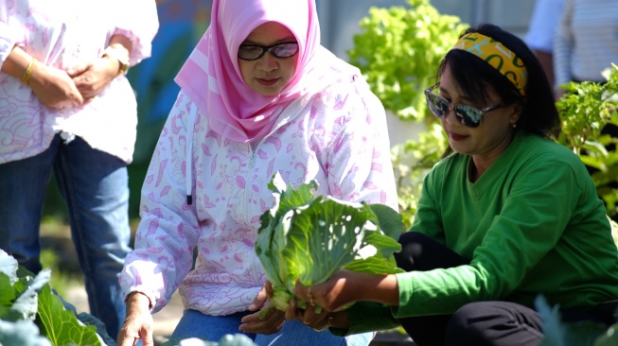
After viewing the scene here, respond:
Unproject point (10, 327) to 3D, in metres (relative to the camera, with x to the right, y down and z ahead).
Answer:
(-0.50, 0.26, 3.08)

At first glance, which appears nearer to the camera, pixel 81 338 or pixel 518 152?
pixel 81 338

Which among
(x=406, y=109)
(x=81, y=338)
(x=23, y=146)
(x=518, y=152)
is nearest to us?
(x=81, y=338)

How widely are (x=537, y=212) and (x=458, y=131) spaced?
0.42 m

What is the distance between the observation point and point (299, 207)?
3.85 meters

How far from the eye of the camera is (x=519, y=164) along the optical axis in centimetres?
457

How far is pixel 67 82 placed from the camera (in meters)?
6.21

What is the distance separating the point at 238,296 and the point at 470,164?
783 millimetres

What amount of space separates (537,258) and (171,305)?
5.65 m

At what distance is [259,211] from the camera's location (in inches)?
204

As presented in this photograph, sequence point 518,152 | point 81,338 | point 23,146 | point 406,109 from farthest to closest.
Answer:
point 406,109 → point 23,146 → point 518,152 → point 81,338

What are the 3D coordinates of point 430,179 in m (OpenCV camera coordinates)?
(0.34, 0.02, 5.19)

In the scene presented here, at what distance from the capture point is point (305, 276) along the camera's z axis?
3.97 meters

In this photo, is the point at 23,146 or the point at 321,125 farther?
the point at 23,146

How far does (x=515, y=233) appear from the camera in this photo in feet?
14.0

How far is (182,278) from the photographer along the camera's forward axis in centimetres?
532

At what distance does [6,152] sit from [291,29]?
1.46 metres

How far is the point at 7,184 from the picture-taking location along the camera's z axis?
20.5ft

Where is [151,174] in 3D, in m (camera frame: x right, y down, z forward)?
(-0.47, 0.00, 5.53)

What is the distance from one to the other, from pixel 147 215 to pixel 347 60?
235 inches

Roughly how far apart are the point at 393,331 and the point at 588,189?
303 cm

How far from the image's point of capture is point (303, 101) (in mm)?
5271
